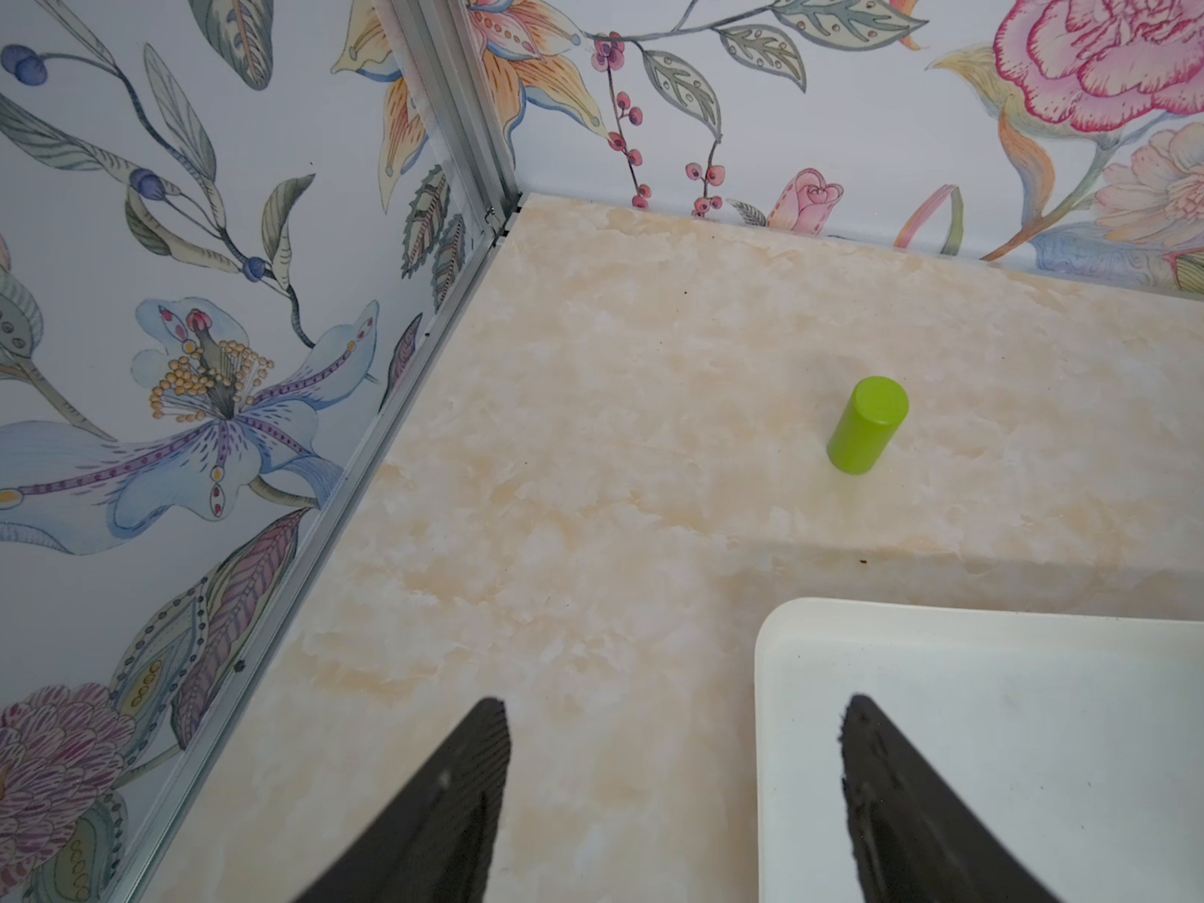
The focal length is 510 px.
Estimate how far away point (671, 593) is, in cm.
27.9
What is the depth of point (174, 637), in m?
0.277
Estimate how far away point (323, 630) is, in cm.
27.4
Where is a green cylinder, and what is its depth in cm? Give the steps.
Position in the image: (866, 427)
Edges: (845, 473), (891, 379)
Apparent size = √((891 - 845)² + (473 - 379)²) = 105 px
Physical size ≈ 6.1 cm
Distance from the camera = focal length · physical size / apparent size = 510 · 6.1 / 105 = 29.6 cm
